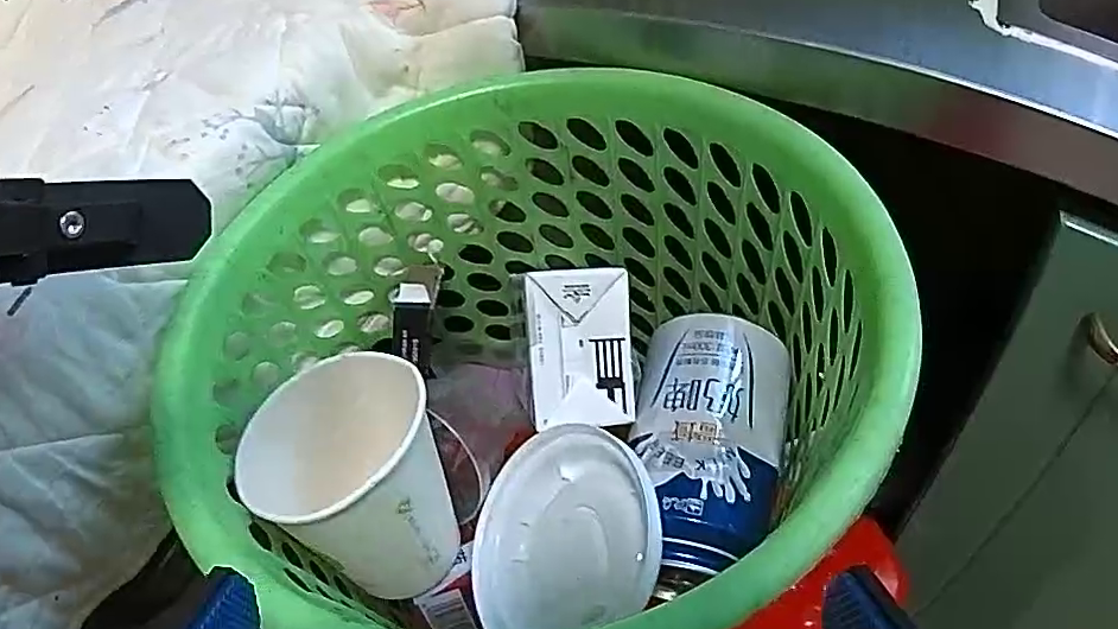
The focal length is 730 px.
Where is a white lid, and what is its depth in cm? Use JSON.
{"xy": [567, 533], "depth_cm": 28.4}
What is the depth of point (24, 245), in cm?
10.9
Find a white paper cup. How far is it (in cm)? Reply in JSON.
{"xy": [348, 474], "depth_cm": 25.1}
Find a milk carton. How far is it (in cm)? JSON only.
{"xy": [579, 349], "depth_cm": 29.2}
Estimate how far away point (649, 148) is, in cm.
32.6
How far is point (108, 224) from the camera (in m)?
0.13
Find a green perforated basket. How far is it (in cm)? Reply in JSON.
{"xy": [870, 278], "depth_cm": 22.5}
